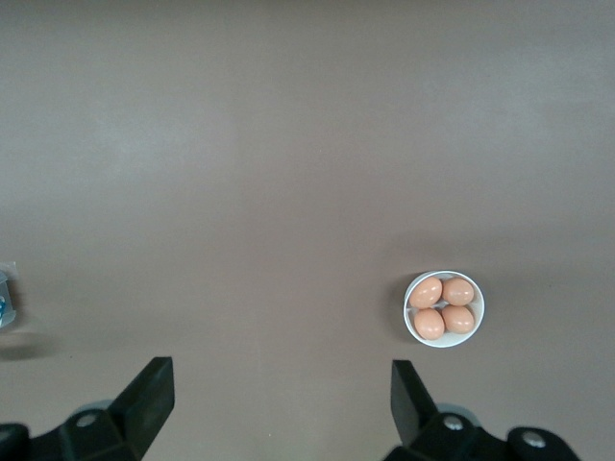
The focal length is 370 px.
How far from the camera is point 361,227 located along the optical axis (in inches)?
22.56

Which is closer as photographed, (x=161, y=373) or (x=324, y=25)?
(x=161, y=373)

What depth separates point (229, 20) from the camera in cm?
52.8

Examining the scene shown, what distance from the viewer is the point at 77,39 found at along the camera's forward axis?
0.536 m

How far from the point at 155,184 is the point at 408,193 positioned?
1.270ft

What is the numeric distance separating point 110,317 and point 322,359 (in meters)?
0.353

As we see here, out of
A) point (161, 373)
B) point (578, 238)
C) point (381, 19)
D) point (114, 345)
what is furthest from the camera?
point (114, 345)

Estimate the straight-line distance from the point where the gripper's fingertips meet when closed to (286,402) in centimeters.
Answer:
51.3

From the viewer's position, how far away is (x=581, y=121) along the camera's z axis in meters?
0.542

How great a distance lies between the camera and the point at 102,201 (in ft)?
1.880

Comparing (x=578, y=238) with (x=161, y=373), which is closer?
(x=161, y=373)

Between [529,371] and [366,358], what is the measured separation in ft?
0.888

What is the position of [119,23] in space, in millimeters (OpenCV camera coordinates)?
(-275, -301, 531)

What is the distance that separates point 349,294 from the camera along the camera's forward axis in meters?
0.591

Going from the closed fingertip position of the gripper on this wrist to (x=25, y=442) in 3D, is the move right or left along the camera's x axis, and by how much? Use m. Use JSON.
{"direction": "left", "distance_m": 0.068}

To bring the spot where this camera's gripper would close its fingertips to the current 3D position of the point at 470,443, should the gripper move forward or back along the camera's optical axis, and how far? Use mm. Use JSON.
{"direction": "back", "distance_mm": 67}

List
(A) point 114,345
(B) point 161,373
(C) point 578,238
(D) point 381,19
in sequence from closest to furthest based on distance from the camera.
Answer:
(B) point 161,373 < (D) point 381,19 < (C) point 578,238 < (A) point 114,345

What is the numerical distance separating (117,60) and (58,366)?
50.5 centimetres

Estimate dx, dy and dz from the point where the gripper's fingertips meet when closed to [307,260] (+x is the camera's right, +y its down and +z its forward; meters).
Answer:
(0.006, -0.015, 0.419)

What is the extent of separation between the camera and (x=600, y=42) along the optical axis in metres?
0.524

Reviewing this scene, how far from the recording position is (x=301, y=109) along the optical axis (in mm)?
546

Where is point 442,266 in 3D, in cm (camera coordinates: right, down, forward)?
(20.8, 5.4, 58.1)

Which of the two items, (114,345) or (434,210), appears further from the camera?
(114,345)

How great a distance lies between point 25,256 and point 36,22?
0.352 metres

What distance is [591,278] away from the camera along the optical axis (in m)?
0.580

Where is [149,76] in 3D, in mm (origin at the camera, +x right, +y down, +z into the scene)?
(-236, -229, 542)

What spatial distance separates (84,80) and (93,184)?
6.06 inches
